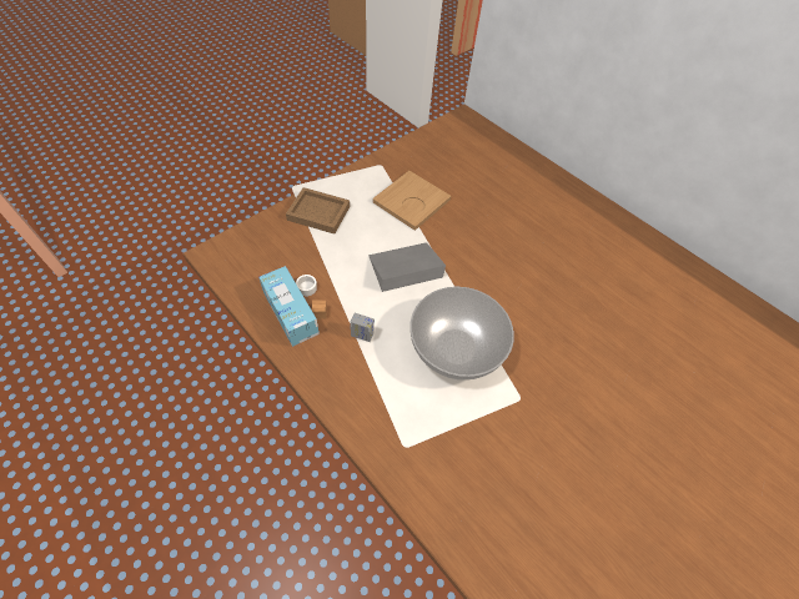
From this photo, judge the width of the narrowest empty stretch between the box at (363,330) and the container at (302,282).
roughly 10.8 centimetres
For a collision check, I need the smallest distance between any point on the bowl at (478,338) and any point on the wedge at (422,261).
roughly 6.9 centimetres
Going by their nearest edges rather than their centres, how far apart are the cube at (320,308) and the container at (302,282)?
roughly 2.8 centimetres
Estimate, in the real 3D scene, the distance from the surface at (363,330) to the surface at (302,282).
roughly 17.7 centimetres
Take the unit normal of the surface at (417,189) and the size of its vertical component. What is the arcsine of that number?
roughly 90 degrees
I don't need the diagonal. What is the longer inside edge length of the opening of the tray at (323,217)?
roughly 9.2 centimetres
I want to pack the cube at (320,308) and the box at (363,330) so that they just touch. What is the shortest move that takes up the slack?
roughly 5.6 centimetres
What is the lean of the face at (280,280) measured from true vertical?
roughly 90 degrees
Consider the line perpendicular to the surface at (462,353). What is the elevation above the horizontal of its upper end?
roughly 90 degrees
